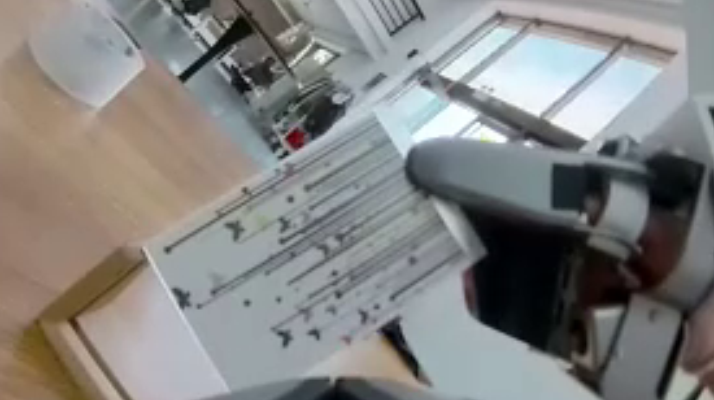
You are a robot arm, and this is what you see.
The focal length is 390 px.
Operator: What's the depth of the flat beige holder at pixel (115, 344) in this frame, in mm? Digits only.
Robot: 160
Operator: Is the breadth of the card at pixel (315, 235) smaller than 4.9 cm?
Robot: No.
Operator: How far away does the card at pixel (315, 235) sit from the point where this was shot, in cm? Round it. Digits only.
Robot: 18
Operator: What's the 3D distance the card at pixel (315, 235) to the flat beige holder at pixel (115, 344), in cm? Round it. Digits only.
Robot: 11
